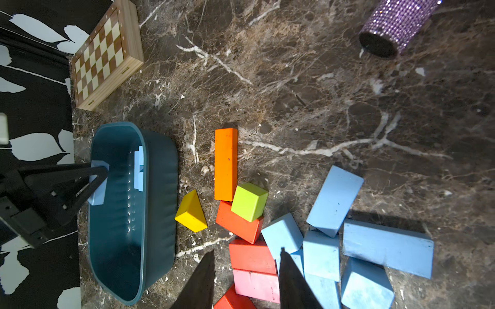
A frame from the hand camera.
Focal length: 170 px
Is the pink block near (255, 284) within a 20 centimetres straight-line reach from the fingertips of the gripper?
yes
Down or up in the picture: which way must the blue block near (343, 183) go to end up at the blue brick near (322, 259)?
down
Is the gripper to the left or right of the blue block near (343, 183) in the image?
left
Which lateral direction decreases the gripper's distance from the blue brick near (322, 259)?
right
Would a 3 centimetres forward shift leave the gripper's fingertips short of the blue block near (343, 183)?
yes
